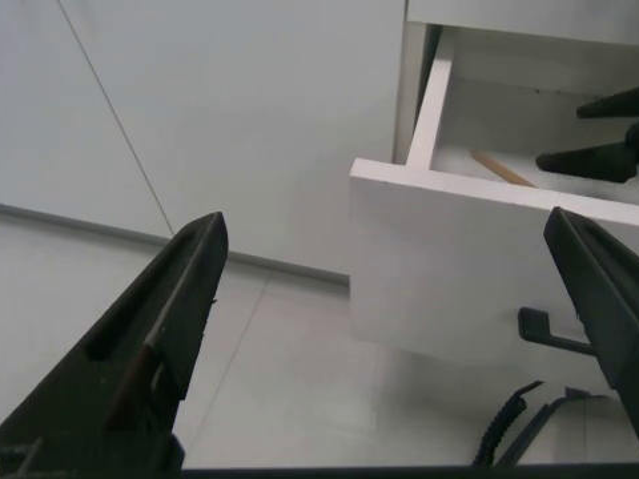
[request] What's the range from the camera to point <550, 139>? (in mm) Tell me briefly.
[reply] Measured from the camera, point <550, 139> is 502 mm away.
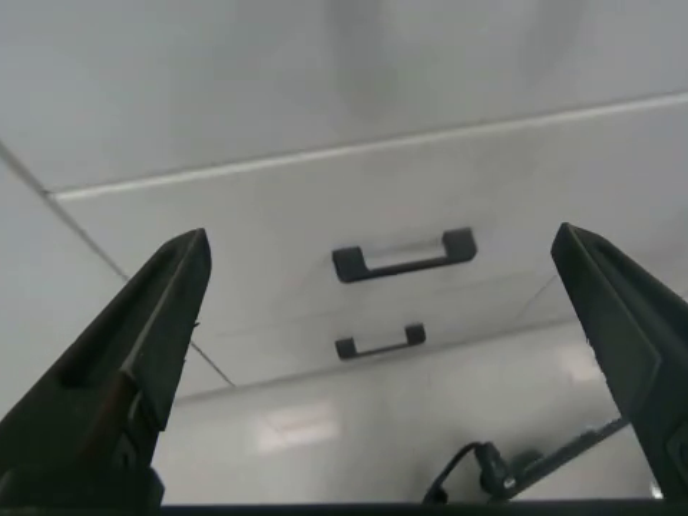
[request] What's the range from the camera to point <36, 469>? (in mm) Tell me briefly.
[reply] Measured from the camera, point <36, 469> is 65 mm away.
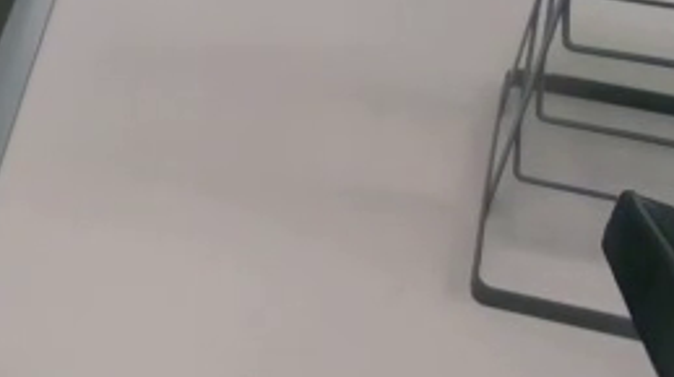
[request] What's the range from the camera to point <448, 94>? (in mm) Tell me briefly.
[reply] Measured from the camera, point <448, 94> is 436 mm away.
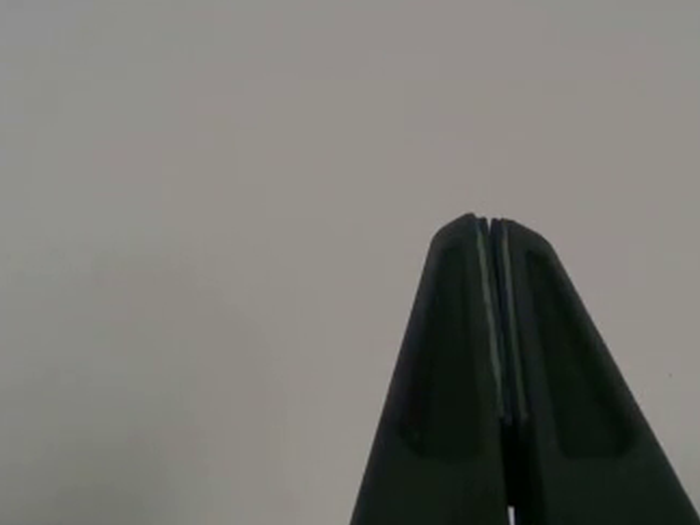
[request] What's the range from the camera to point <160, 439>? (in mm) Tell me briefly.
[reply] Measured from the camera, point <160, 439> is 315 mm away.
